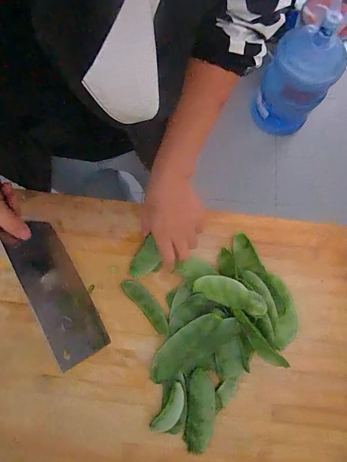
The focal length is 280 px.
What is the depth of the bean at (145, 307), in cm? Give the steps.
Opposite edges: (124, 280), (168, 332)
Physical size ≈ 9.7 cm
Size in the image = √((168 − 124)² + (332 − 280)²) = 68 px
Distance = focal length × physical size / size in the image = 280 × 9.7 / 68 = 39.9 cm
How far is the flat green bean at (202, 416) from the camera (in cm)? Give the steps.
Opposite edges: (203, 369), (197, 454)
Physical size ≈ 10.9 cm
Size in the image = √((203 − 197)² + (454 − 369)²) = 85 px
Distance = focal length × physical size / size in the image = 280 × 10.9 / 85 = 35.9 cm
